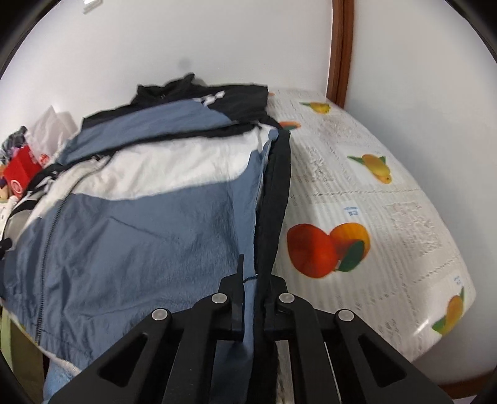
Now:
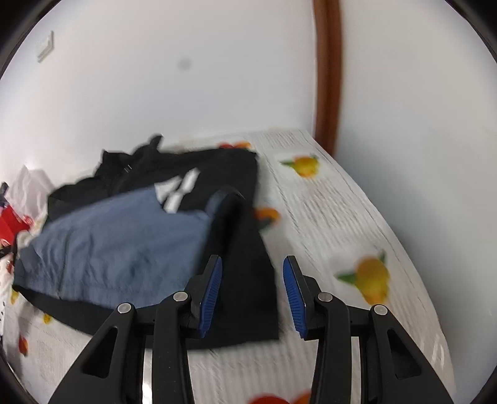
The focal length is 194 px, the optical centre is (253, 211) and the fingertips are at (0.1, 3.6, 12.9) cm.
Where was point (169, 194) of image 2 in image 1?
[207, 100]
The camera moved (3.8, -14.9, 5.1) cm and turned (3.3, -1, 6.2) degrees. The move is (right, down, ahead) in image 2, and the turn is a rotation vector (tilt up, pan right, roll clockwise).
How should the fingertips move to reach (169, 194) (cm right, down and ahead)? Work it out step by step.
In image 1: (207, 100)
Lens distortion: too large to triangulate
Estimated depth ≈ 29.1 cm
Right of the camera ≈ -13.6 cm
Down from the camera ≈ -2.8 cm
From the fingertips = (right, down, depth) - fingertips = (-13.6, -2.8, 29.1) - (0.1, 3.6, 12.9) = (-13.7, -6.4, 16.2) cm
Between the fingers? no
